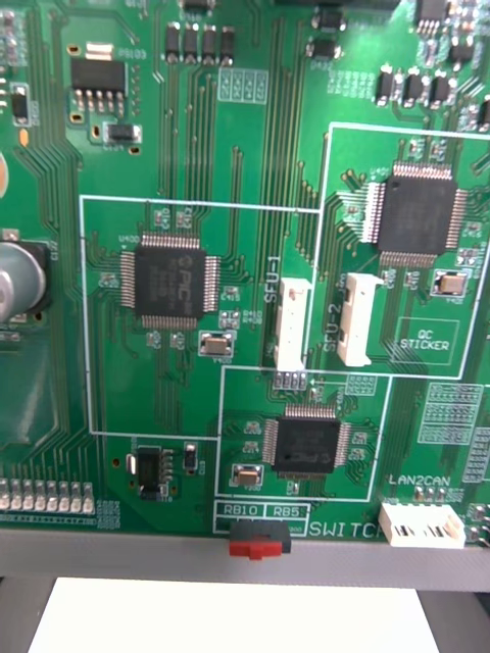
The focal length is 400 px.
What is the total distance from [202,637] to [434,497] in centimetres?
24.3

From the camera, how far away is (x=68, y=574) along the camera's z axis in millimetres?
72

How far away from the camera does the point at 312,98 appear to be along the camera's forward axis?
0.051 m

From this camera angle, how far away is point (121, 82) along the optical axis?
0.165 ft

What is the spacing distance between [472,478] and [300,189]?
0.184 feet

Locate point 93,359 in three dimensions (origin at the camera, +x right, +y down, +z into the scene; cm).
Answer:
(-2.2, 0.5, 6.1)

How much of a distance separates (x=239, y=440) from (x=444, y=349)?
3.5 centimetres

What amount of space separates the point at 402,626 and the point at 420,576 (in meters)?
0.230

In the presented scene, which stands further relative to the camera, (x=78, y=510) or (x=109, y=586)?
(x=109, y=586)

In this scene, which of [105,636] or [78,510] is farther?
[105,636]

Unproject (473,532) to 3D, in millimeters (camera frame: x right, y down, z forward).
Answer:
(42, 37, 71)

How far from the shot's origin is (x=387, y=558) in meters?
0.072

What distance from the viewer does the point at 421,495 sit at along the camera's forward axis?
6.8 centimetres

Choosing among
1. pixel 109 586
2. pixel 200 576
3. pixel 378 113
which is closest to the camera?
pixel 378 113

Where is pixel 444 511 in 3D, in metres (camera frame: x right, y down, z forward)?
(0.035, 0.032, 0.069)

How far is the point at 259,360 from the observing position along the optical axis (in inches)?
2.40

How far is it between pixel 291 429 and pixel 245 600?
0.754ft

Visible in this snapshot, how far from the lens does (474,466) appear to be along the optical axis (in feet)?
0.220

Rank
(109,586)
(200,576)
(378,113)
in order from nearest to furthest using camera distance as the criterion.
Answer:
(378,113), (200,576), (109,586)

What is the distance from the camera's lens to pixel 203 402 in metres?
0.063

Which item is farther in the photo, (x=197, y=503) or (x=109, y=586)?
(x=109, y=586)

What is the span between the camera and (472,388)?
63mm
